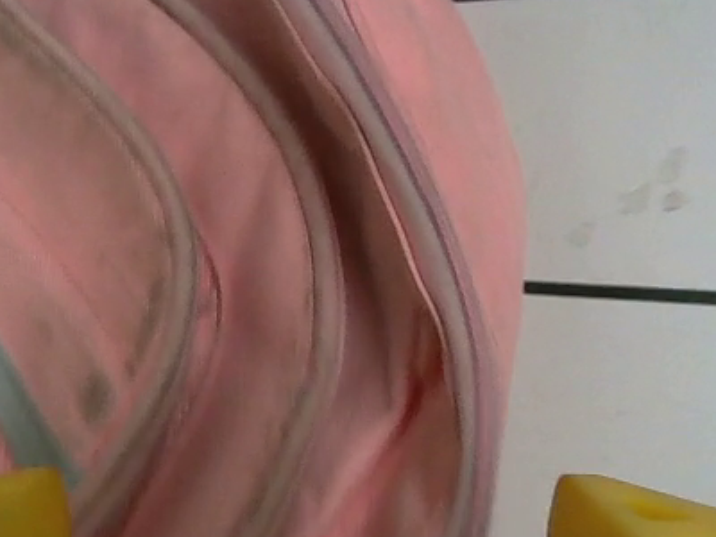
Which is farther out, the point at 190,342 or the point at 571,31?
=> the point at 571,31
What depth does the camera see the point at 76,491 at?
=> 0.127 m
What's the depth to the point at 256,136?
=> 0.144 m
So which is further, the point at 77,360 or the point at 691,358?
=> the point at 691,358
So how far away from us is the point at 681,267 in this picture?
=> 0.191 m
